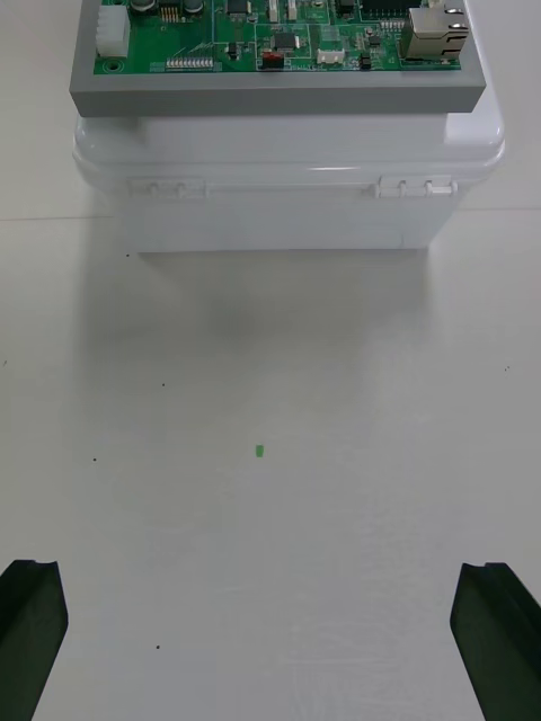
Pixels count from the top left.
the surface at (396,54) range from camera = 20.9 centimetres
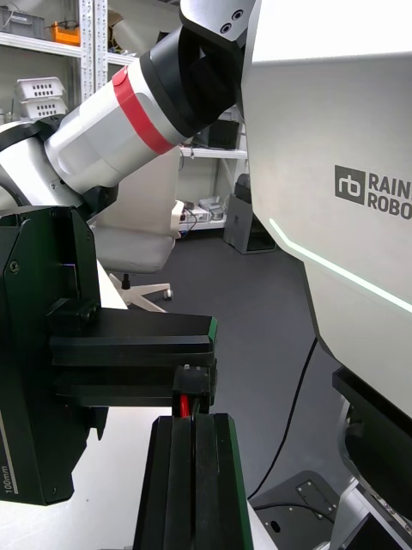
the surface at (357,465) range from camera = 37.8 centimetres
